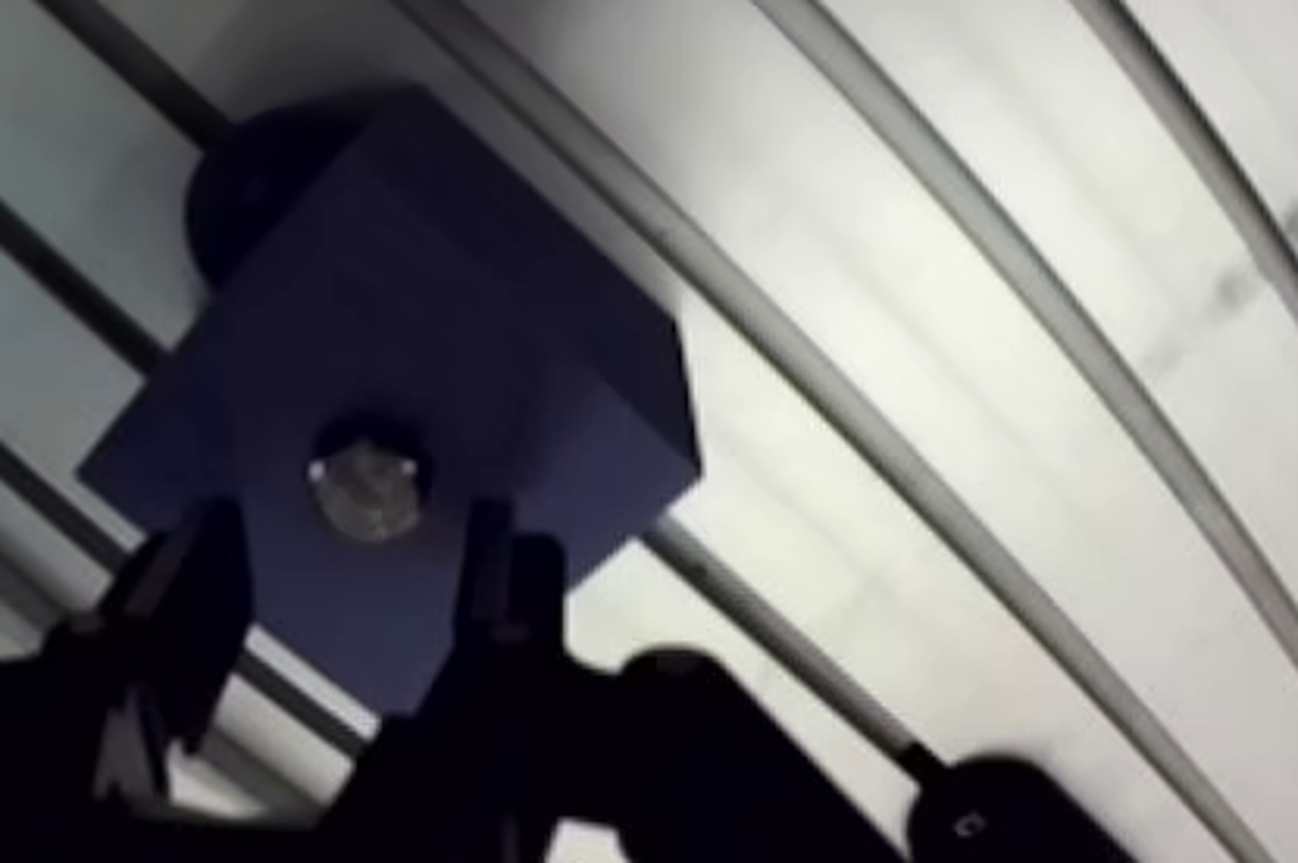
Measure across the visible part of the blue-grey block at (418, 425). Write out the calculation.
Real span ≈ 7.3 cm
Edge pixels: (235, 270), (588, 570)
Span in pixels = √((588 - 235)² + (570 - 270)²) = 463 px
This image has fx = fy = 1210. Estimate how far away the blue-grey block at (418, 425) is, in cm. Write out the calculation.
Distance = focal length × real span / span in pixels = 1210 × 7.3 / 463 = 19.1 cm
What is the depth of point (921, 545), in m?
0.271
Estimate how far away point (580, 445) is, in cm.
18.4
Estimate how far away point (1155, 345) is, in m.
0.248
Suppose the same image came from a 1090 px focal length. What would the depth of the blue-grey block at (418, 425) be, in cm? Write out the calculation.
Distance = focal length × real span / span in pixels = 1090 × 7.3 / 463 = 17.2 cm
